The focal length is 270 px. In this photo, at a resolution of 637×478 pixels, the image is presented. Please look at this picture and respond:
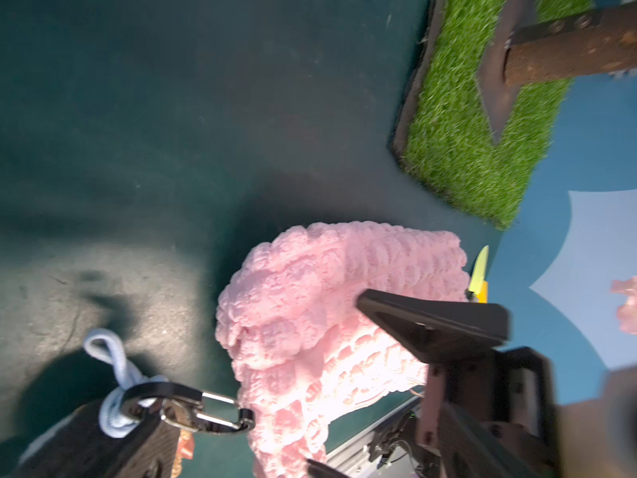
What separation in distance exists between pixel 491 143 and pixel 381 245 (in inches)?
10.47

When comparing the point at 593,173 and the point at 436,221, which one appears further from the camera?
the point at 593,173

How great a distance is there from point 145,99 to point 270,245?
0.298 ft

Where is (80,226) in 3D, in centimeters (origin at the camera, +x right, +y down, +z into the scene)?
(-10.9, -0.5, 11.9)

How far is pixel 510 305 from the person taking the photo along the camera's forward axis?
0.641 meters

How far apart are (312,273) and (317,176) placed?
0.245ft

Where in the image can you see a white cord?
[116,363]

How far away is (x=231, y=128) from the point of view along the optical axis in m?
0.152

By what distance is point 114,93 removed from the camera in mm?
115

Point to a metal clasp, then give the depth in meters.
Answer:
(200, 407), 0.091 meters

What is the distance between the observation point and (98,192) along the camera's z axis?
4.71 inches

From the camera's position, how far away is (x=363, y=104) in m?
0.213

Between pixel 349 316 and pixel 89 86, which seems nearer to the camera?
pixel 89 86

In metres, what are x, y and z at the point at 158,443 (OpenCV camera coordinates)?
(-0.042, 0.050, 0.066)

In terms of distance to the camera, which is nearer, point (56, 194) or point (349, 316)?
point (56, 194)

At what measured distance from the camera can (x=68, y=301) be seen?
12.3 centimetres

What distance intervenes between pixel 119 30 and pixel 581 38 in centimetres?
37.5

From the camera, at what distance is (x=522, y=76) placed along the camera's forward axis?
0.314m

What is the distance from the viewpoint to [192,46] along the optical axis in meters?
0.129
